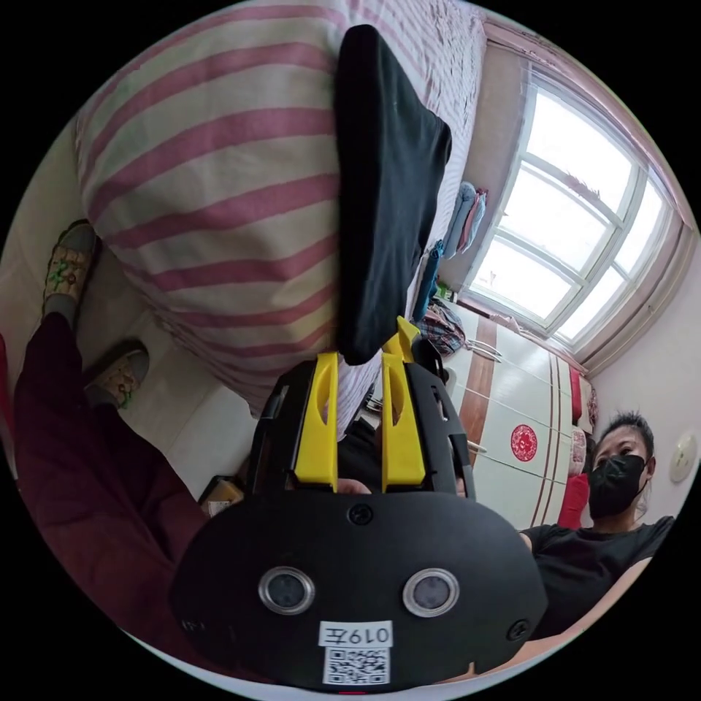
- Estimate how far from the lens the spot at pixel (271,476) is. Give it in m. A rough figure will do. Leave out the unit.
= 0.06
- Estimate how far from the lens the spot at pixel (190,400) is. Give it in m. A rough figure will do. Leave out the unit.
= 0.75
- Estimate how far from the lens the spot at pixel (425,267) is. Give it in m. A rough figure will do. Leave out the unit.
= 0.78
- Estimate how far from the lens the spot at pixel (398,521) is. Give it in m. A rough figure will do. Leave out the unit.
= 0.04
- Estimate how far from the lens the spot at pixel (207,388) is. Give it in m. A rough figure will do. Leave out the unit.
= 0.82
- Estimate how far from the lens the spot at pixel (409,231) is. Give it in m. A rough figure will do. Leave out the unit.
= 0.23
